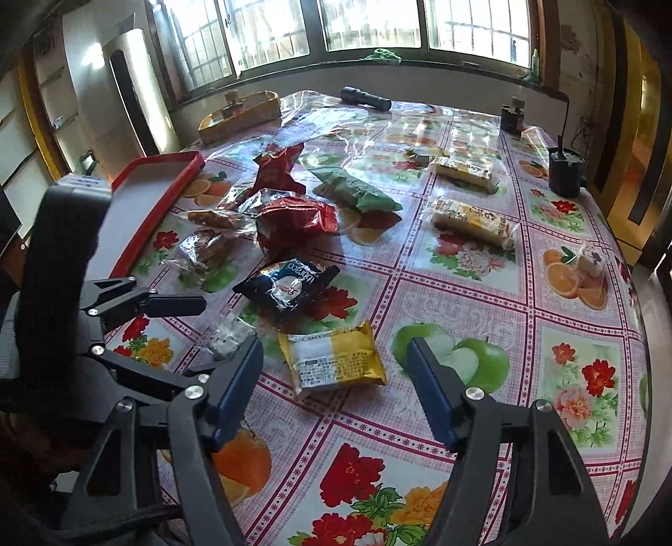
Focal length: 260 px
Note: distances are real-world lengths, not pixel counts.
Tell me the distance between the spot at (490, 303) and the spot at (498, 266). 43mm
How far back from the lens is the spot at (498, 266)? 198mm
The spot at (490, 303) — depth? 178mm
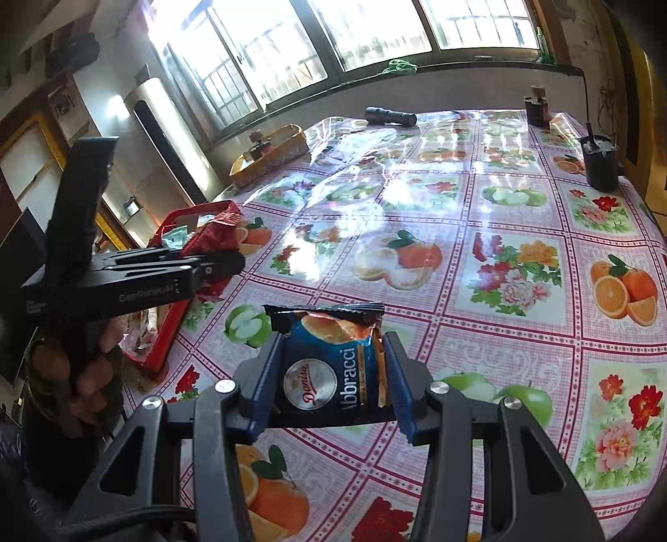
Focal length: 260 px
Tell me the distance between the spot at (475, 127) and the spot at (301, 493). 634mm
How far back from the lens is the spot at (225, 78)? 1550mm
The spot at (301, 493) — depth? 125mm
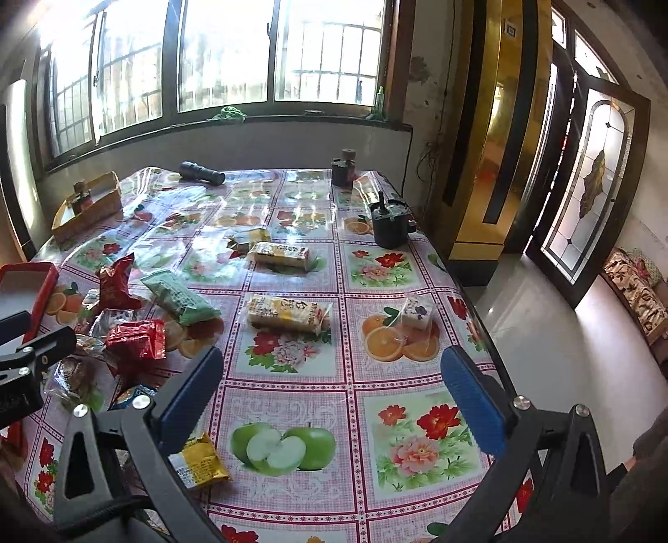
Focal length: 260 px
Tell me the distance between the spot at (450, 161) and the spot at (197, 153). 1404mm
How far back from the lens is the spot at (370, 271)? 360mm
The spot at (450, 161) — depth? 1258mm
